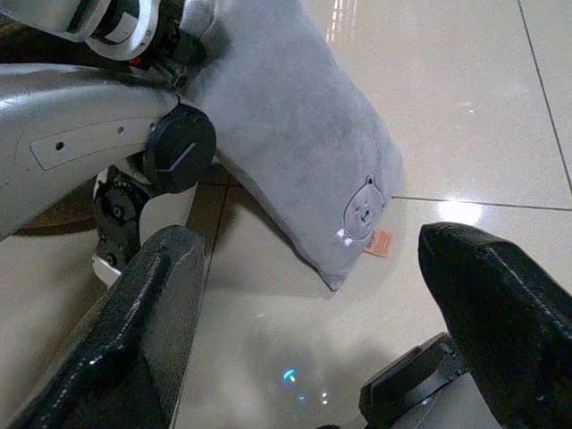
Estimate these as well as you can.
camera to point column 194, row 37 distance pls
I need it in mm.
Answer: approximately 308 millimeters
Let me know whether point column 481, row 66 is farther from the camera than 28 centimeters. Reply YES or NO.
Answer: YES
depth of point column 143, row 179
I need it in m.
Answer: approximately 0.33 meters
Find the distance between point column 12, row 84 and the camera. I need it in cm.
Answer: approximately 21 centimeters
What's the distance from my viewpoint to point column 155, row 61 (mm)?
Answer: approximately 293 millimeters
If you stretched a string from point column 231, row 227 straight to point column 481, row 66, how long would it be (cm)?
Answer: approximately 54 centimeters
